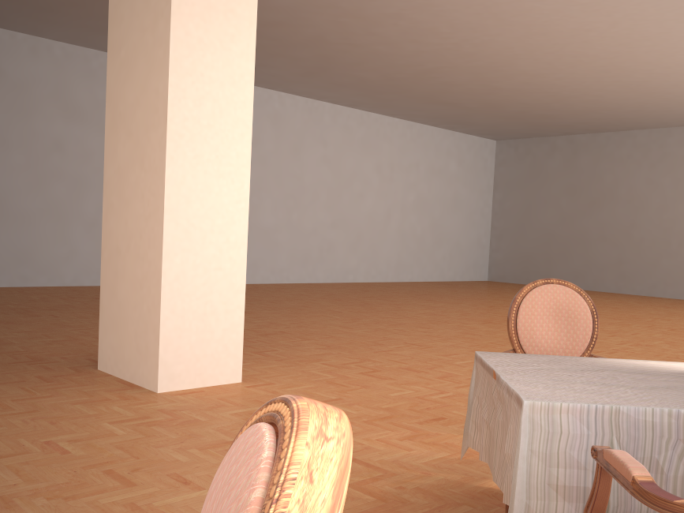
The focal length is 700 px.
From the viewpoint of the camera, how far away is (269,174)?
14.6 metres

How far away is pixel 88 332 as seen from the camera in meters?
6.87

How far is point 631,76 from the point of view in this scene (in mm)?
11863

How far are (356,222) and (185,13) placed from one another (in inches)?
471

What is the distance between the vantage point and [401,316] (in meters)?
9.66

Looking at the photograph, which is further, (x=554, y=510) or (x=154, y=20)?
(x=154, y=20)

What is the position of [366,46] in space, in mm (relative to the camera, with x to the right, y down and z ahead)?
(376, -3228, 10843)

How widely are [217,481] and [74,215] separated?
474 inches

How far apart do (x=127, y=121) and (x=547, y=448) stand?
3.94 m

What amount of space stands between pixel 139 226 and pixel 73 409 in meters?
1.29

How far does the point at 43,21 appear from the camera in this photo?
10.4 m

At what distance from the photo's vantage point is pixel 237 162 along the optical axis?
15.8 feet

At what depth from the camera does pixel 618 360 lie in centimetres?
248

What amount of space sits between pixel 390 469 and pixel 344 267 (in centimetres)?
1298

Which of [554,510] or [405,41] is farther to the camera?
[405,41]

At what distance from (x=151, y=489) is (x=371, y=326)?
18.8ft

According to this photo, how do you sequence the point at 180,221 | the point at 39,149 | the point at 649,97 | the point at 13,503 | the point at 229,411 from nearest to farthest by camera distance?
the point at 13,503
the point at 229,411
the point at 180,221
the point at 39,149
the point at 649,97

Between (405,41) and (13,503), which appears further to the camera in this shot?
(405,41)

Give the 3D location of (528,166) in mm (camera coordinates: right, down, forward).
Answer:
(5099, -2471, 19229)

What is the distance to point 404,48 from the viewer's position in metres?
10.9

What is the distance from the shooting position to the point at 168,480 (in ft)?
9.66

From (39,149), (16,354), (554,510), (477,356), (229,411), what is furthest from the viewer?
(39,149)

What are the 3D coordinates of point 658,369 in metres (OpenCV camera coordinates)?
(1.05, 0.38, 2.32)
